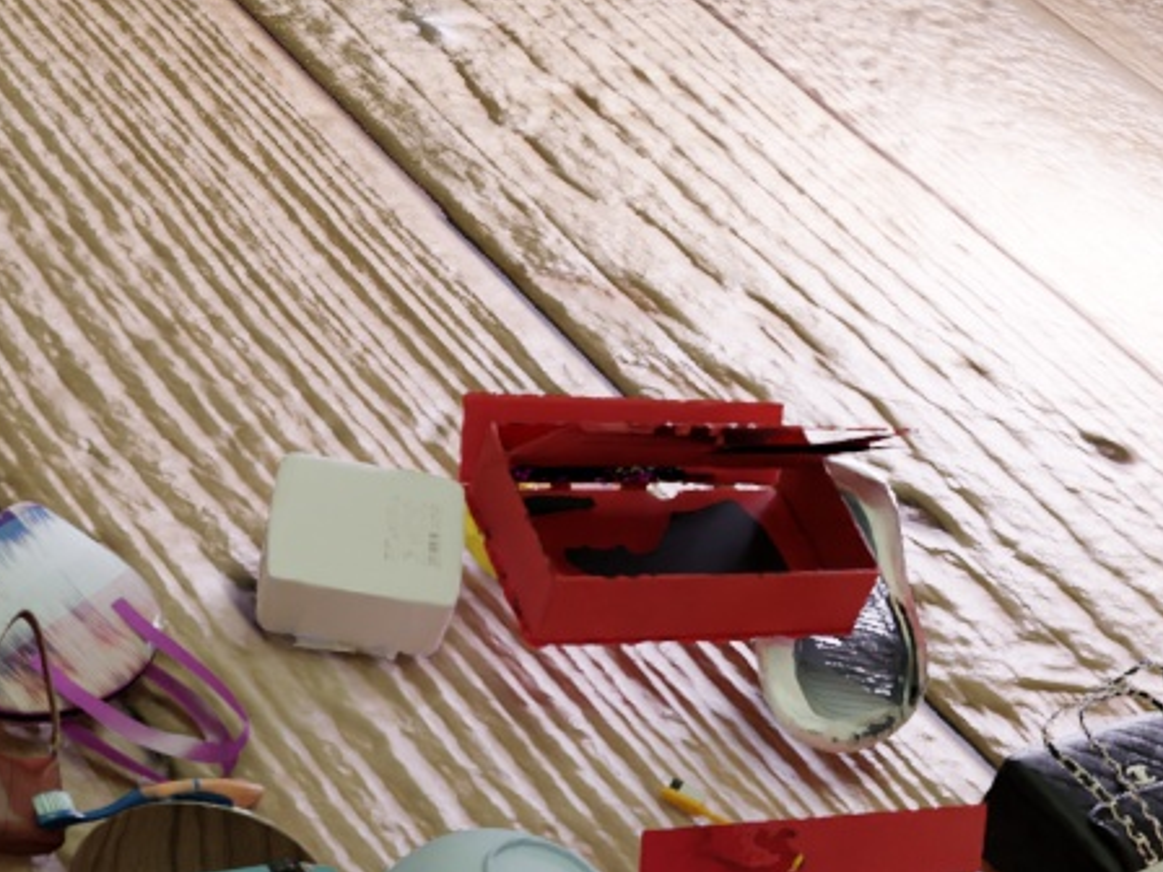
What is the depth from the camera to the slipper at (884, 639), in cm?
143.5
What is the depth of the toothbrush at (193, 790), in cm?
112.2
